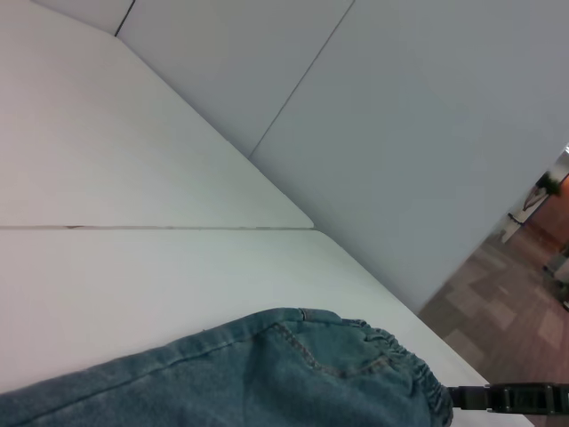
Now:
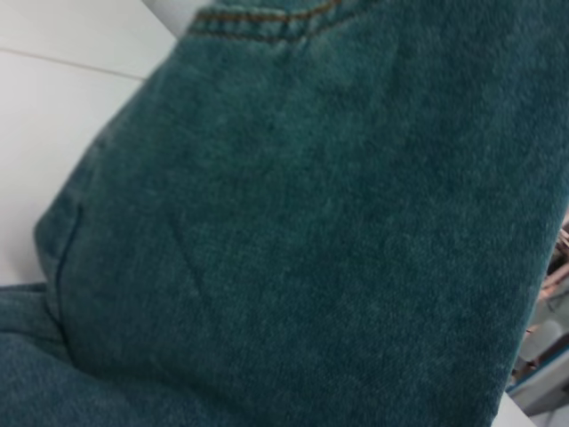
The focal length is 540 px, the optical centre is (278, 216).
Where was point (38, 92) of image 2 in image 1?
[211, 258]
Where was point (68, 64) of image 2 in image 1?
[220, 231]
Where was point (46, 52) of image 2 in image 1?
[207, 225]
